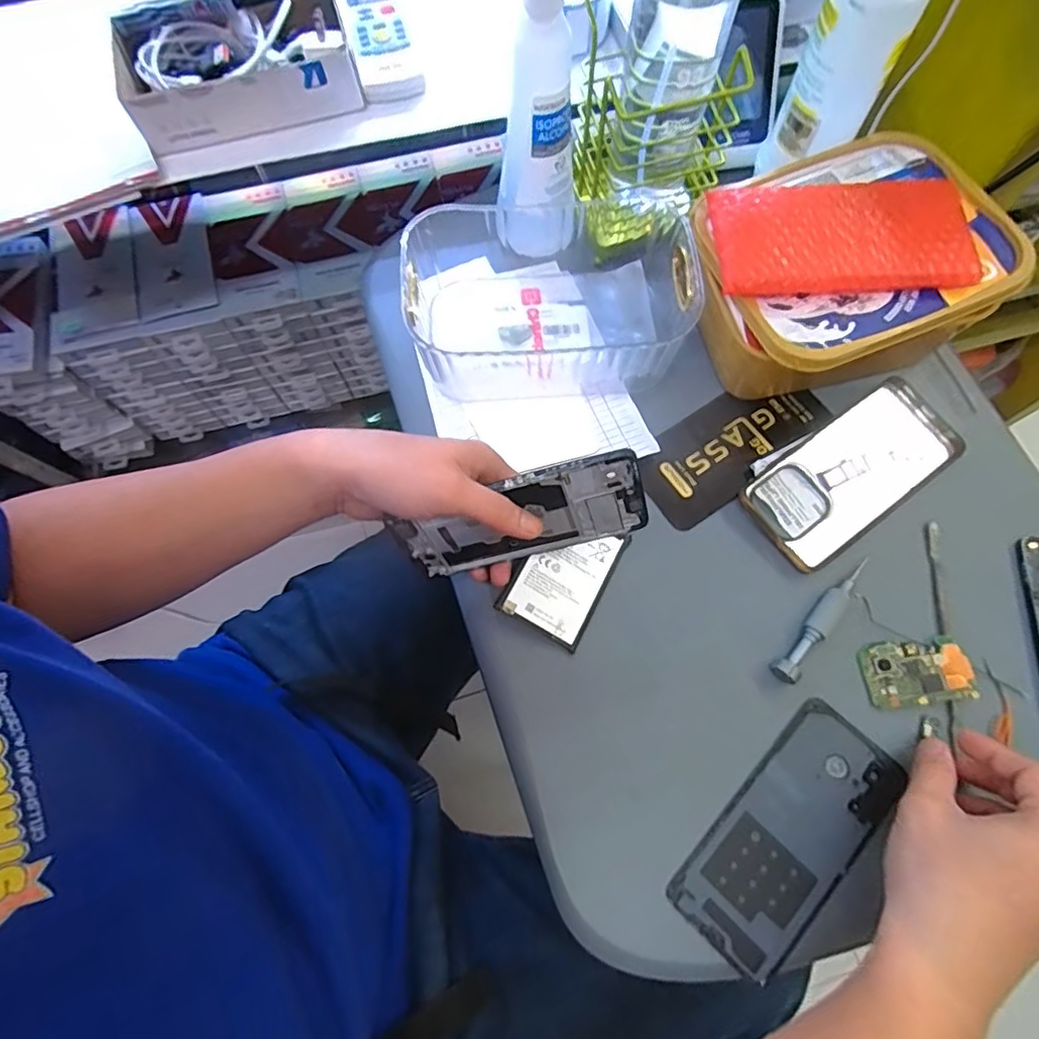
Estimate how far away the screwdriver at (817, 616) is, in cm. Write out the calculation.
Edge pixels: (866, 559), (777, 678)
Physical size parallel to the image plane ≈ 10.3 cm
Apparent size = √((866 − 777)² + (678 − 559)²) = 149 px
Focal length ≈ 570 px
Depth = focal length × physical size / apparent size = 570 × 10.3 / 149 = 39.4 cm
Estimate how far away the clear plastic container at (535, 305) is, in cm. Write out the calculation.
Edge pixels: (400, 305), (704, 299)
Physical size parallel to the image plane ≈ 24.6 cm
Apparent size = √((704 − 400)² + (305 − 299)²) = 304 px
Depth = focal length × physical size / apparent size = 570 × 24.6 / 304 = 46.1 cm
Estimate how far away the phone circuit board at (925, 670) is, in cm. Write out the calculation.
Edge pixels: (862, 678), (974, 668)
Physical size parallel to the image plane ≈ 7.5 cm
Apparent size = √((974 − 862)² + (678 − 668)²) = 112 px
Depth = focal length × physical size / apparent size = 570 × 7.5 / 112 = 38.2 cm
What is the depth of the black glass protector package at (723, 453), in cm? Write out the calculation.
Edge pixels: (656, 506), (809, 391)
Physical size parallel to the image plane ≈ 15.0 cm
Apparent size = √((809 − 656)² + (506 − 391)²) = 191 px
Depth = focal length × physical size / apparent size = 570 × 15.0 / 191 = 44.8 cm
